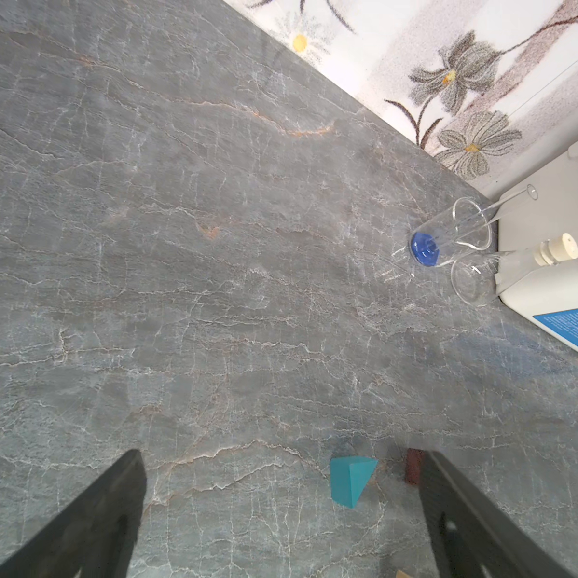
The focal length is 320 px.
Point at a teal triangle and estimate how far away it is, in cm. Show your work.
Pixel: (352, 470)
Edges: (330, 467), (365, 485)
Apparent size = sqrt((365 - 330)^2 + (485 - 467)^2) = 39 px
True size ≈ 3.0 cm
Distance = focal length * true size / apparent size = 320 * 3.0 / 39 = 24.6 cm
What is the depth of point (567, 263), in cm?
36.2
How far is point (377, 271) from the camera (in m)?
0.36
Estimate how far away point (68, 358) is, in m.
0.22
